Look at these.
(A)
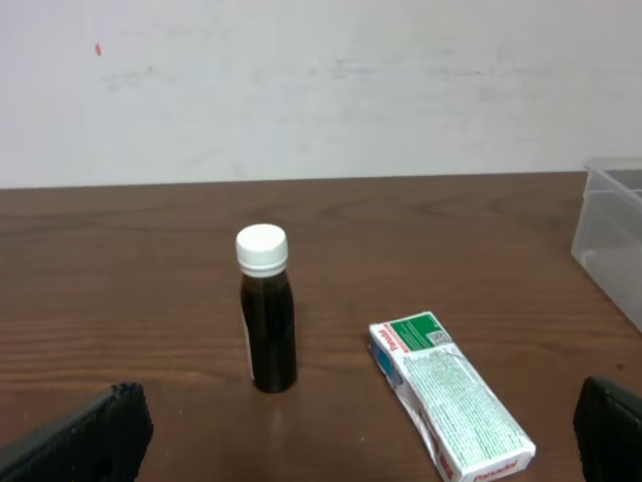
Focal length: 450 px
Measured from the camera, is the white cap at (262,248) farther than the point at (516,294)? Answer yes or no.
No.
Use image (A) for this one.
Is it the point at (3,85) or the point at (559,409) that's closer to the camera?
The point at (559,409).
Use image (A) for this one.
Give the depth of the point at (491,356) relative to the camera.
13.0 inches.
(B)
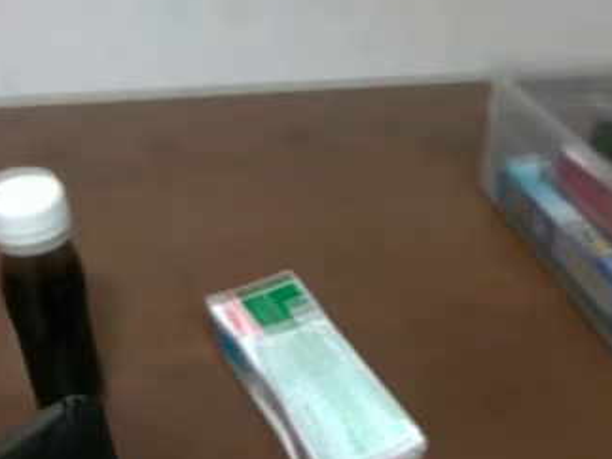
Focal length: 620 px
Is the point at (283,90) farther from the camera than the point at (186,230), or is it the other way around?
The point at (283,90).
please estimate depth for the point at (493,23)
25.2 inches.
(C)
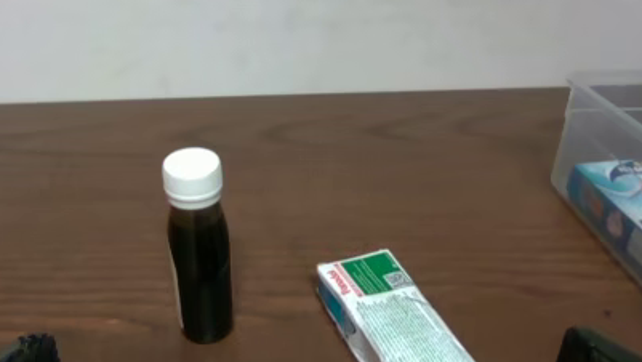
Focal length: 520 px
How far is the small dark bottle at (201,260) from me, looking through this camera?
10.7 inches.
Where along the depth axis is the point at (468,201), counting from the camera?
17.5 inches.
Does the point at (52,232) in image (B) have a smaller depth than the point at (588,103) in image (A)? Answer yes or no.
Yes.
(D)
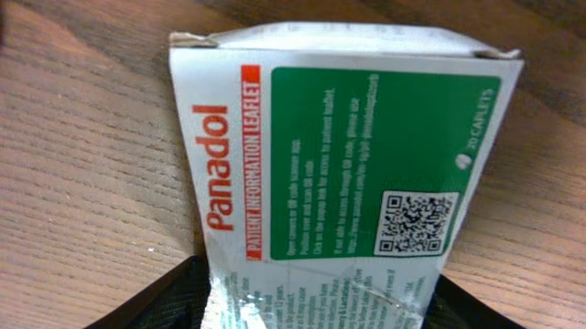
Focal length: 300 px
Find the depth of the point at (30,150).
3.3 inches.
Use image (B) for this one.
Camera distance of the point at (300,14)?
23.1 inches.
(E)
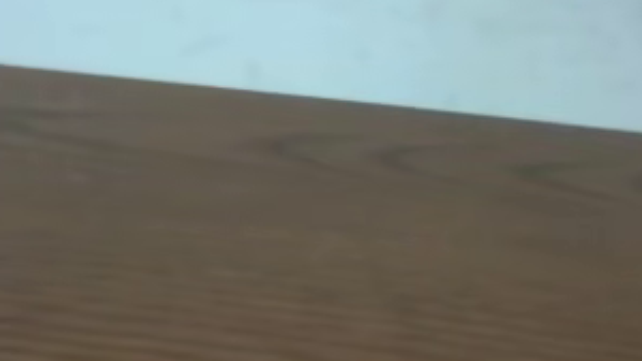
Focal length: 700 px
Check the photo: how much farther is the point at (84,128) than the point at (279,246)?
4.5 inches.
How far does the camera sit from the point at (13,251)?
16.1 inches.
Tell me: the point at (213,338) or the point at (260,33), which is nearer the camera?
The point at (213,338).
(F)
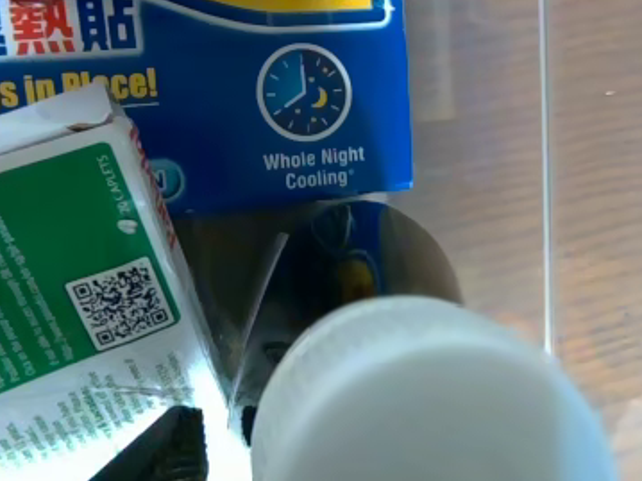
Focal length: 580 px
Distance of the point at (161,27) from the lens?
4.4 inches.
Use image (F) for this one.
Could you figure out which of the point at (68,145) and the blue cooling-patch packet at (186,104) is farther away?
The blue cooling-patch packet at (186,104).
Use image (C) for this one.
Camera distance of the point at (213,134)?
20.6 inches.
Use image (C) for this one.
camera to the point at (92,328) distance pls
12.2 inches.
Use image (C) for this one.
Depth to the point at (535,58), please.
25.2 inches.
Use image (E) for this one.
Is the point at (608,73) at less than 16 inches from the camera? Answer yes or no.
No.
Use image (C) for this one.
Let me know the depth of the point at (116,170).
18.2 inches.
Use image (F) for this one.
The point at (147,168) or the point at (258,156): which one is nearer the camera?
The point at (147,168).
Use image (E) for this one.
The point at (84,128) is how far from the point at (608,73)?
17.0 inches.
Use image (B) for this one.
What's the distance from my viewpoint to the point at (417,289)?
15.2 inches.
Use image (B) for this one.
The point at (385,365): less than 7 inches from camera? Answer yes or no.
No.
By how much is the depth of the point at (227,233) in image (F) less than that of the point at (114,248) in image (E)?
10.7 inches.
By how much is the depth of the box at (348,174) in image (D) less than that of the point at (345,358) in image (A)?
10.7 inches.
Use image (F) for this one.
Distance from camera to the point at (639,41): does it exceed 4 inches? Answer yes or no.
Yes.
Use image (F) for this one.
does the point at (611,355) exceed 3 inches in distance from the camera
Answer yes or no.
Yes.
